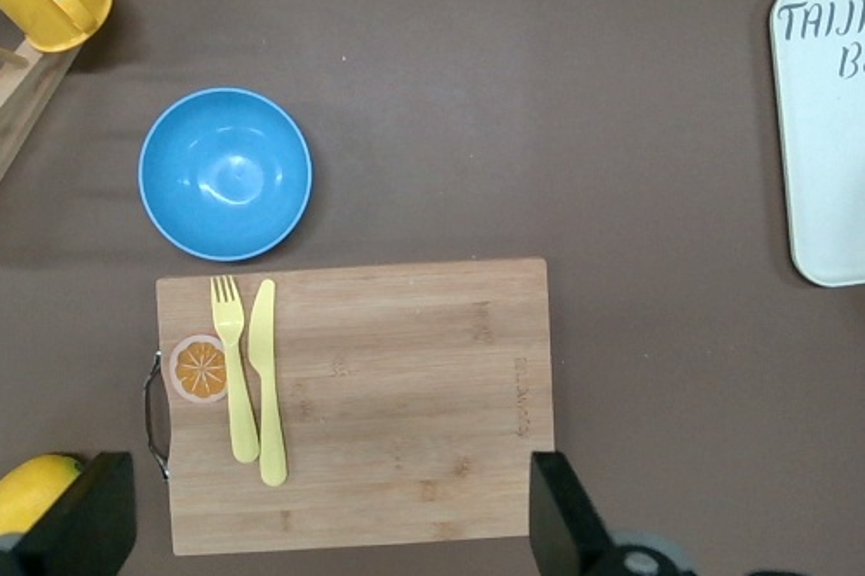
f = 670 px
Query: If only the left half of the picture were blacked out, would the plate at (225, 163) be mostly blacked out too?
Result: Yes.
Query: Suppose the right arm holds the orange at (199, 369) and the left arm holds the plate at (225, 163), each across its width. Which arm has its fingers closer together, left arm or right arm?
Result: Right arm.
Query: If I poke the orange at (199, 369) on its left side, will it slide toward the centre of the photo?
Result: Yes.
